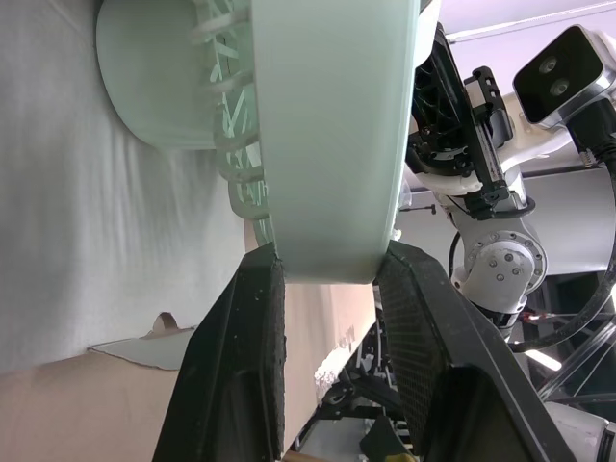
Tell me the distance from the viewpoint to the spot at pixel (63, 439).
91mm
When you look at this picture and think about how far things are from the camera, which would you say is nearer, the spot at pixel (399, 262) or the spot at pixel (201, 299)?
the spot at pixel (399, 262)
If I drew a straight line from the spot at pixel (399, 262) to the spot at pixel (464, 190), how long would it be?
178mm
